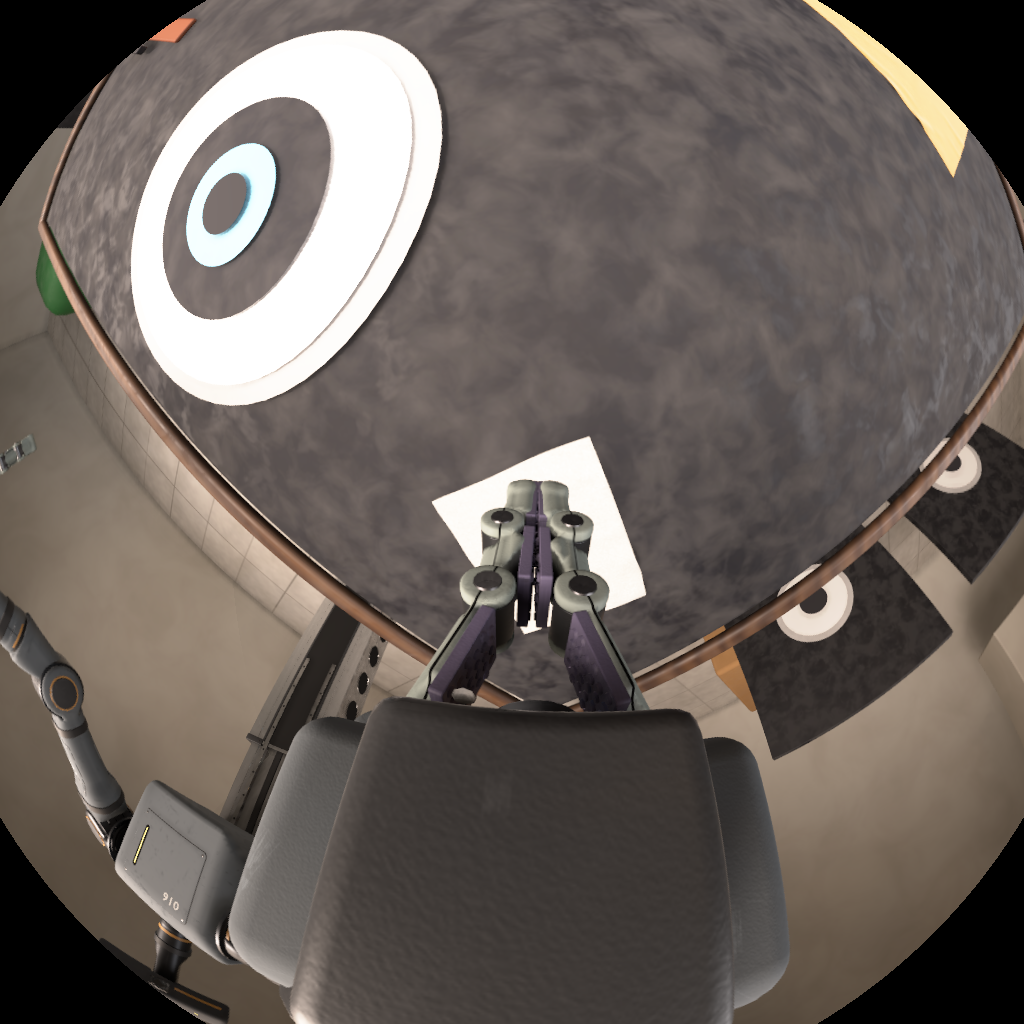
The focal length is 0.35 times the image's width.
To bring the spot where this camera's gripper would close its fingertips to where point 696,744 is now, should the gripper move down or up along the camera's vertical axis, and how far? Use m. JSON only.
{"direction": "down", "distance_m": 0.016}

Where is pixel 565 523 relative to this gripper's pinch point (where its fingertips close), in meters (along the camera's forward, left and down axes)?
(-0.022, -0.008, -0.001)

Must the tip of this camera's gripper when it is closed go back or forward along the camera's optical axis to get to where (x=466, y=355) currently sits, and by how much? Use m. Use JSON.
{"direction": "forward", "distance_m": 0.143}

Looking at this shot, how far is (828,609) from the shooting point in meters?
0.758

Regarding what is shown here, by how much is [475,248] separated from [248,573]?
2075 millimetres

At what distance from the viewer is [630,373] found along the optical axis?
0.914ft

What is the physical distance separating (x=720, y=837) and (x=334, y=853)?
3.0 centimetres

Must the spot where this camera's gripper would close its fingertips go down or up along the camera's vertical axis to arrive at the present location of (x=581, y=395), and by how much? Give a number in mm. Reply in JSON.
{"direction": "up", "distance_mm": 105}

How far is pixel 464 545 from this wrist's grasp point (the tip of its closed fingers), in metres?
0.253

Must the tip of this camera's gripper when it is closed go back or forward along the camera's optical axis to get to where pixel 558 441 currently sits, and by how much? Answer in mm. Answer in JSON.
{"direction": "forward", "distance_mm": 177}

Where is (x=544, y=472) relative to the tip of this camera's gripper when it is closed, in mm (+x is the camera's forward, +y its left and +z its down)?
(193, -21, -42)

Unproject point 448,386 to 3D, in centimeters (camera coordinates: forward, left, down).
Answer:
(29.7, 5.5, -10.9)

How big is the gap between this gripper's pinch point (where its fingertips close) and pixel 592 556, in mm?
256

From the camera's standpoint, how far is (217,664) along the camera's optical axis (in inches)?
51.99

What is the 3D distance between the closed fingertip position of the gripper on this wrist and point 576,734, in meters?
0.115

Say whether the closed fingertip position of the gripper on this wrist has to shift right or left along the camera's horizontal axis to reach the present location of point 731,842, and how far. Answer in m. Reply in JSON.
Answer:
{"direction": "right", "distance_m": 0.019}

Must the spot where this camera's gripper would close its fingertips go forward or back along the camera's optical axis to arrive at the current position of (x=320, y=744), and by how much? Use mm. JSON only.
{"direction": "back", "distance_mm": 100}

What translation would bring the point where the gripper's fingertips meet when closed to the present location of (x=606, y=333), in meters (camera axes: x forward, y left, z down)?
(0.123, -0.068, -0.151)

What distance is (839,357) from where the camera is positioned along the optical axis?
233 millimetres

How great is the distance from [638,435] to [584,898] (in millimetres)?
327
